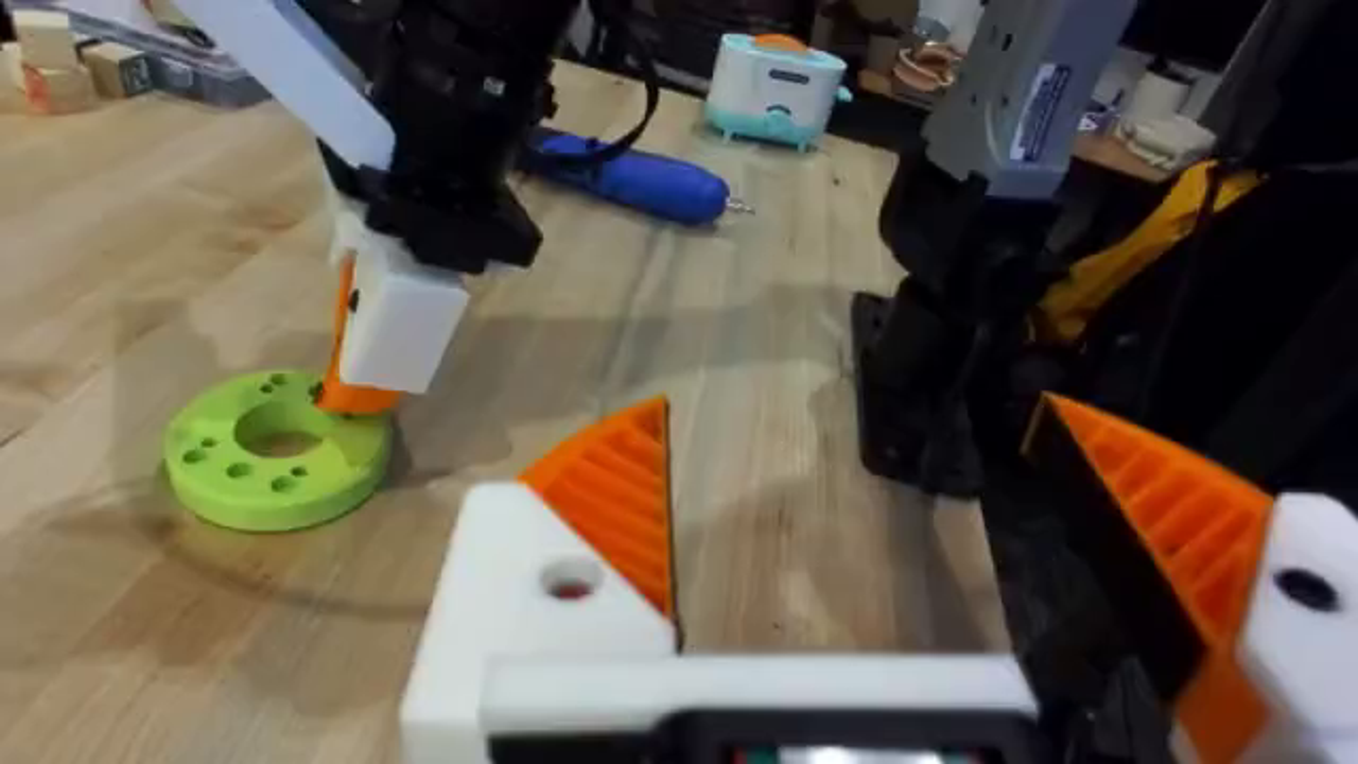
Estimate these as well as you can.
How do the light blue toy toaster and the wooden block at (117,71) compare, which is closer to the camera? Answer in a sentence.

Of the two, the light blue toy toaster and the wooden block at (117,71), the one nearest the camera is the wooden block.

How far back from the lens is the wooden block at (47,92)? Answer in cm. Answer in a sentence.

The camera sees the wooden block at (47,92) at a depth of 53.5 centimeters.

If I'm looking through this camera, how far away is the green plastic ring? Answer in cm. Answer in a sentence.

From where the picture was taken, the green plastic ring is about 34.3 centimeters away.

